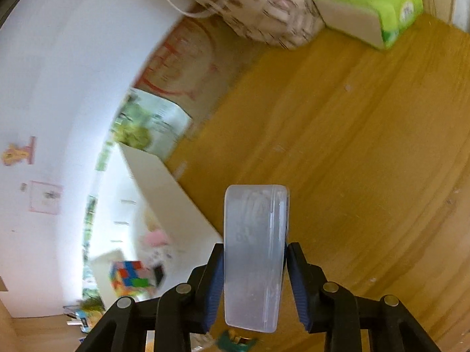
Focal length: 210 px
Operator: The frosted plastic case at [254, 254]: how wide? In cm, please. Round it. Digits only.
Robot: 3
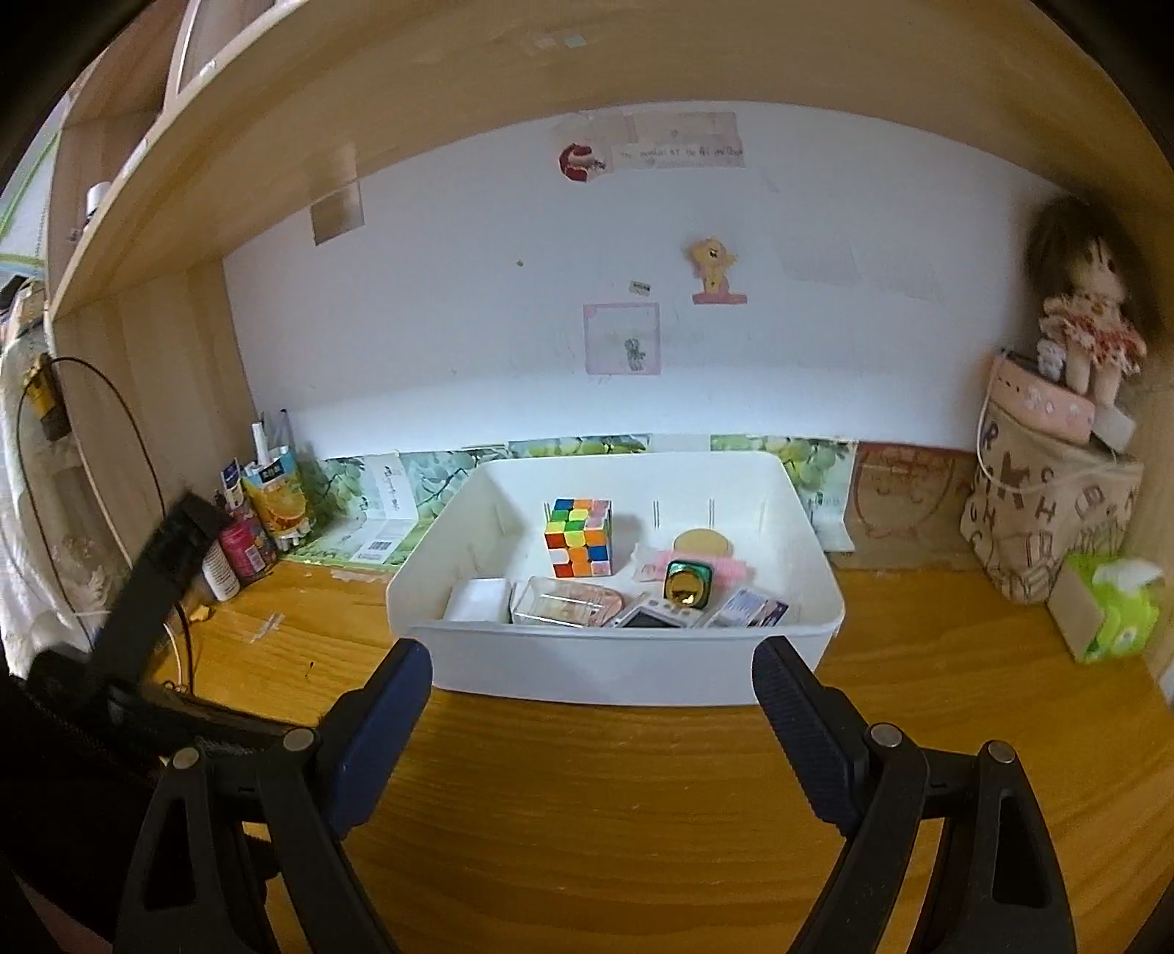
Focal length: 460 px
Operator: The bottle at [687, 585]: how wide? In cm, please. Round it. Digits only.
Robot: 4
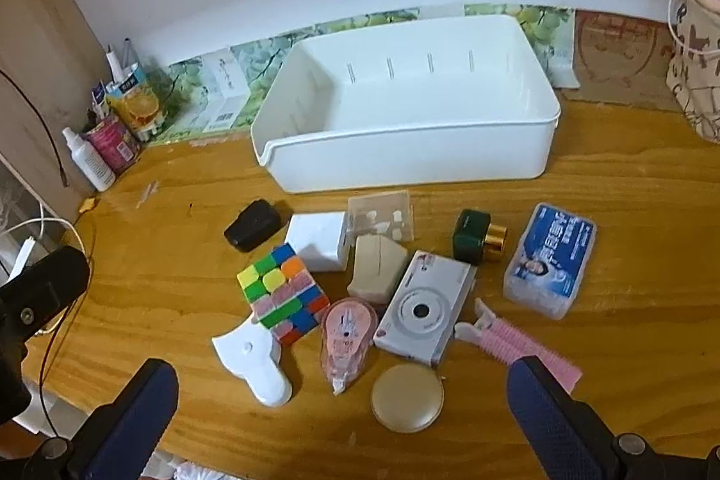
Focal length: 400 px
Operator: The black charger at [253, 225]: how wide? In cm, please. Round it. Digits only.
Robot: 6
